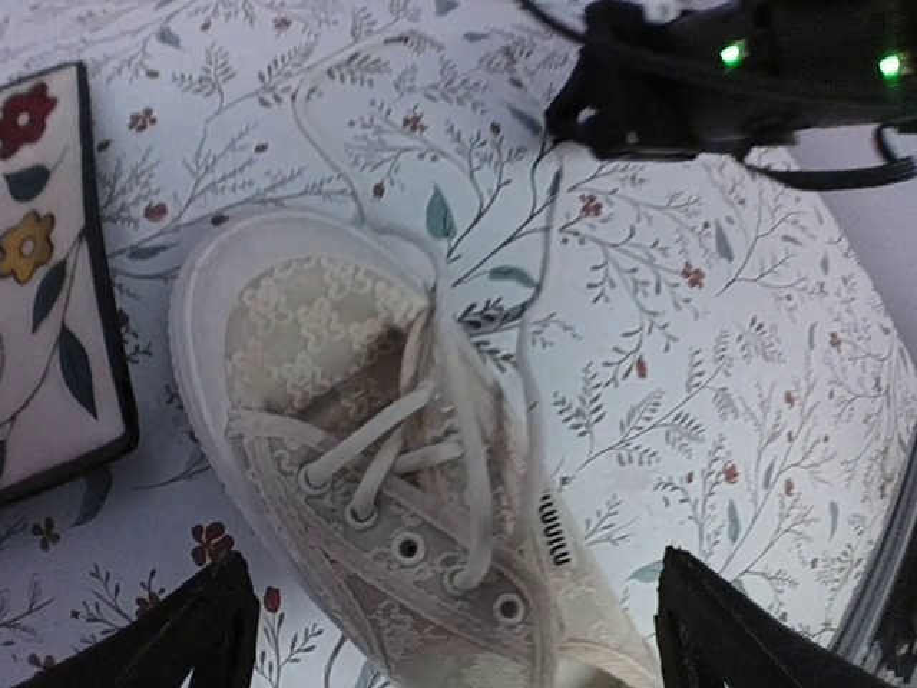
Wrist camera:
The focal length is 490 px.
- Side offset from my fingertips to the shoe near 406,462?
- Left by 0.5 in.
- Determine the axial distance between the fingertips and the shoe near 406,462.
- 1.6 in.
